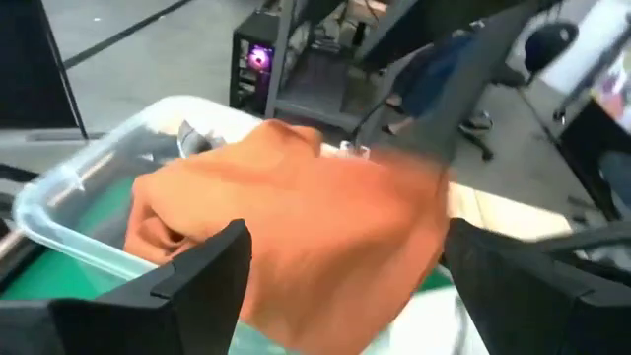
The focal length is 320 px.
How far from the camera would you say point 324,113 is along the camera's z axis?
4.902ft

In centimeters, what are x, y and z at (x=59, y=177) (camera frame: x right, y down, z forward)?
(-19.2, -0.3, 23.3)

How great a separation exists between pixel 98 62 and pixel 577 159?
3.465 metres

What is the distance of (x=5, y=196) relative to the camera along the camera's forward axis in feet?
1.068

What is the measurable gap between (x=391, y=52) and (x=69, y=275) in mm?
369

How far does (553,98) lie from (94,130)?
3675 mm

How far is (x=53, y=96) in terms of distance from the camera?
4.419 ft

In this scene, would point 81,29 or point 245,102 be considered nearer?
point 245,102

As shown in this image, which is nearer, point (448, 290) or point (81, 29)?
point (448, 290)

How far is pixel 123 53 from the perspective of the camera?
224.1 centimetres

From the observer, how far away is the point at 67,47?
2.122 m

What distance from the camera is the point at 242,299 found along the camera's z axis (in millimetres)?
93

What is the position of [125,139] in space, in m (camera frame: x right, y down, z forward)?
(-0.162, -0.035, 0.266)

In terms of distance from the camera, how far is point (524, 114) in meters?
3.026

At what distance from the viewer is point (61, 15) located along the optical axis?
2.431 meters

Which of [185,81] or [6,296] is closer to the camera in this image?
[6,296]

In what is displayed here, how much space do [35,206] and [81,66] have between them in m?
2.347

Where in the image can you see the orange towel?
(325, 227)
